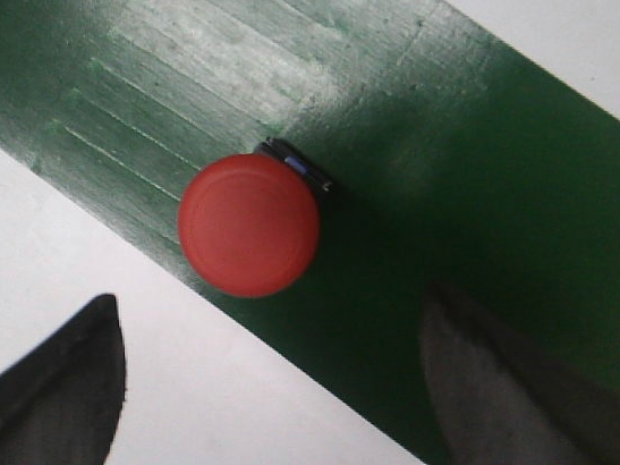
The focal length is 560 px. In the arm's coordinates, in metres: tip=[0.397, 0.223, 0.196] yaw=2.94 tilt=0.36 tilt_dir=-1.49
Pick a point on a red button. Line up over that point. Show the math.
Red button: pixel (248, 210)
Where the gripper would land: (291, 298)
Offset right in the image ~ -0.010 m
Offset up in the image ~ 0.023 m
Image right, in the arm's axes = (cos(yaw), sin(yaw)) = (cos(2.94), sin(2.94)) = (-0.980, 0.200)
Image up, in the arm's axes = (-sin(yaw), cos(yaw)) = (-0.200, -0.980)
Move = offset right * image right + offset up * image up = -0.010 * (-0.980, 0.200) + 0.023 * (-0.200, -0.980) = (0.005, -0.025) m
Goal = tip + move = (0.397, 0.223) + (0.005, -0.025) = (0.402, 0.198) m
Length of the move = sqrt(0.005**2 + (-0.025)**2) = 0.025 m
Already lined up (within 0.02 m)? 0.025 >= 0.02, so no
